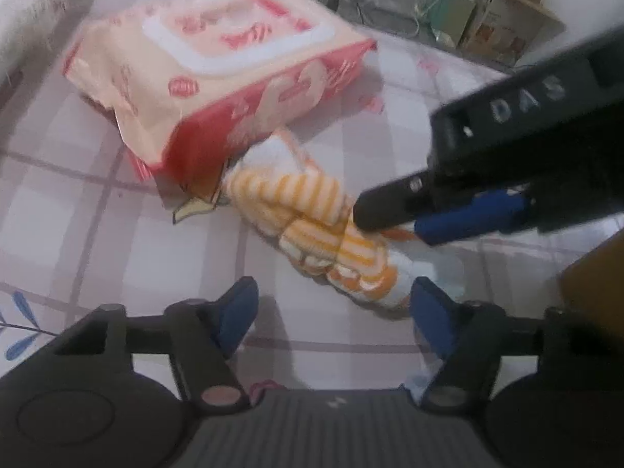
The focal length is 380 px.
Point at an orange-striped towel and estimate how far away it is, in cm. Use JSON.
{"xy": [276, 186], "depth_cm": 16.4}
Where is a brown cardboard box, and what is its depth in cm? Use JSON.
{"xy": [510, 17], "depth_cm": 130.9}
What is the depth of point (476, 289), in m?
0.219
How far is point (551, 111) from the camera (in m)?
0.082
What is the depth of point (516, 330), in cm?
8.3
